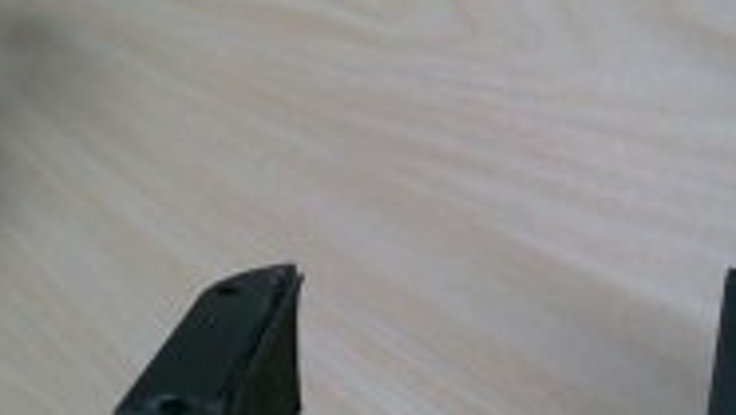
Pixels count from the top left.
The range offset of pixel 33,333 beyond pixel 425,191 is 69 millimetres.
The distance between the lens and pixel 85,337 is 268 millimetres.
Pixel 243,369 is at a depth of 77 millimetres.
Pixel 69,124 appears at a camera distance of 339 millimetres.
